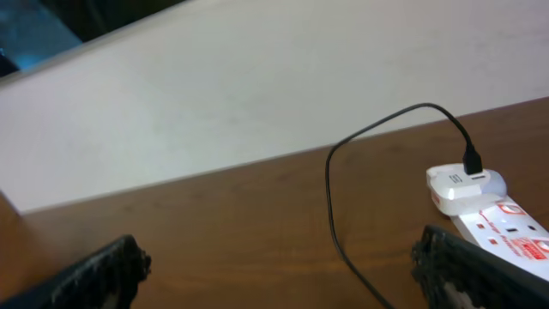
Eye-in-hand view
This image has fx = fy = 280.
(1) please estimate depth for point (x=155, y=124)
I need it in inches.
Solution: ~26.0 inches
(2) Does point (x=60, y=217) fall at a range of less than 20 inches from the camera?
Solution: No
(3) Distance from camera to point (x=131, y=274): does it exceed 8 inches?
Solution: No
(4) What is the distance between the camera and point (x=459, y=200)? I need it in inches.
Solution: ~11.9 inches
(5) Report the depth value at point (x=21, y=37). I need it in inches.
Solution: ~26.0 inches
